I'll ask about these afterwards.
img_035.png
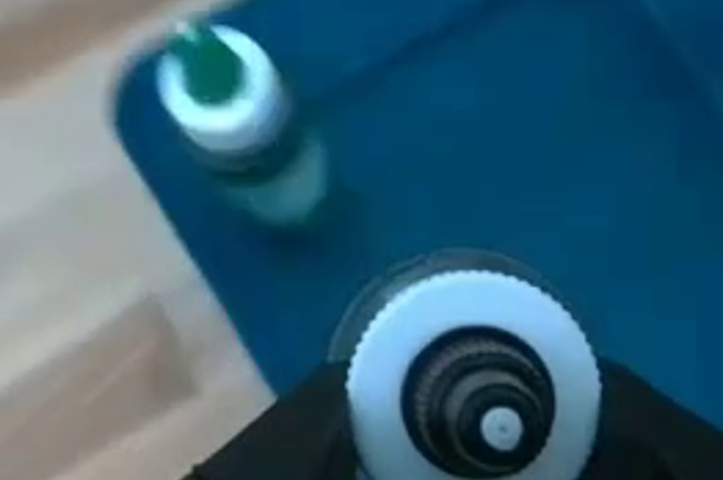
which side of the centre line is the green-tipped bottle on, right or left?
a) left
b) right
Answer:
a
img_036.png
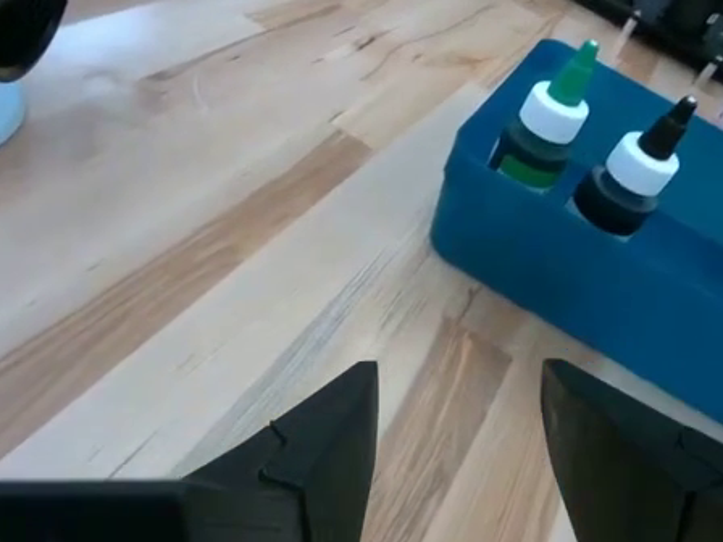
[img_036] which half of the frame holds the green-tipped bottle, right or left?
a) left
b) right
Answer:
b
